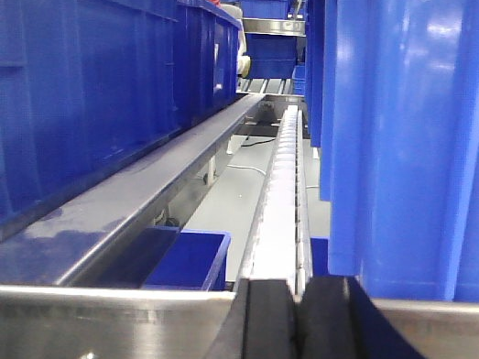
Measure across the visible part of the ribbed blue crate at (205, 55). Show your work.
True size ≈ 16.8 cm
Edges: (202, 119), (208, 2)
Size in pixels = sqrt((208 - 202)^2 + (119 - 2)^2) = 117 px
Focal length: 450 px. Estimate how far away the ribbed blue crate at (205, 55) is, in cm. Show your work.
Depth = focal length * true size / size in pixels = 450 * 16.8 / 117 = 64.6 cm
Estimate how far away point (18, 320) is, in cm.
18.3
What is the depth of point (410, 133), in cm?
17.1
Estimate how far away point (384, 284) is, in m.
0.190
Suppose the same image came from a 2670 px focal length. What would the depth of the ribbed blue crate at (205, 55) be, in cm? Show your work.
Depth = focal length * true size / size in pixels = 2670 * 16.8 / 117 = 383.4 cm
